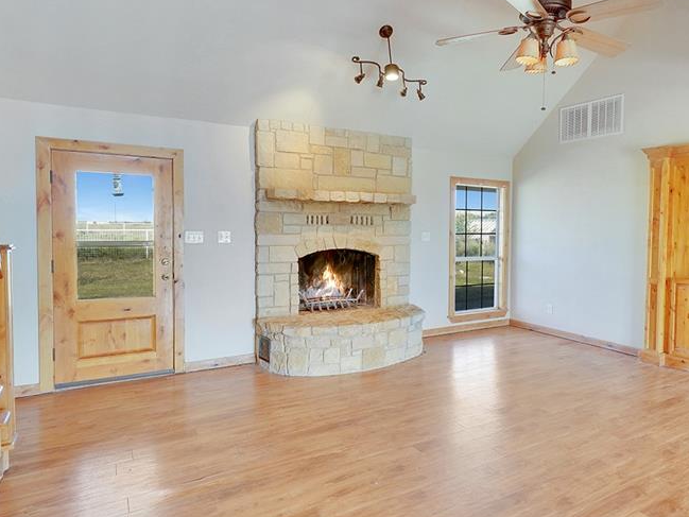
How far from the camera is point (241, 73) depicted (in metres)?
4.54

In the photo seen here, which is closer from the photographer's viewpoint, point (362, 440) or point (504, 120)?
point (362, 440)

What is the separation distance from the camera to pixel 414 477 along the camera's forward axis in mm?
2805

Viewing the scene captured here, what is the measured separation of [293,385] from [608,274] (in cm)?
358

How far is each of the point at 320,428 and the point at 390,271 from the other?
8.43 feet

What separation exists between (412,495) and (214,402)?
81.9 inches

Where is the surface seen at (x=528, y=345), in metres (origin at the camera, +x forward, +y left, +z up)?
(5.61, -2.15, -1.02)

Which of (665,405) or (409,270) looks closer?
(665,405)

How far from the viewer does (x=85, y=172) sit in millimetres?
4698

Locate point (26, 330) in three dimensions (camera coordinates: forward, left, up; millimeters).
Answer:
(4576, 2552, -582)

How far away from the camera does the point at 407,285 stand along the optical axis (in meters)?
5.95

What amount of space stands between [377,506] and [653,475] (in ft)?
5.13

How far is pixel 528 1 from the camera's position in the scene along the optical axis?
8.17 ft

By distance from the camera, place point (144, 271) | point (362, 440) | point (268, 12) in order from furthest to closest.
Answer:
1. point (144, 271)
2. point (268, 12)
3. point (362, 440)

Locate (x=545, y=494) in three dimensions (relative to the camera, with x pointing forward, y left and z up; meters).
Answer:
(2.52, -1.05, -1.23)

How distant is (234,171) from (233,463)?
9.56 ft

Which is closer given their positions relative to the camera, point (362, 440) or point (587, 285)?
point (362, 440)

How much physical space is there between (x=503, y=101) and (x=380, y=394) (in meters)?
3.53

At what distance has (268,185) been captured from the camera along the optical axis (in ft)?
16.9

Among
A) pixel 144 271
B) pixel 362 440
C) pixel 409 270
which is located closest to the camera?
pixel 362 440

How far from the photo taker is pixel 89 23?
3899 mm

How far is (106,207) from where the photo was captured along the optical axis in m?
4.79

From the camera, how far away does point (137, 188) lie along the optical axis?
4.86 metres
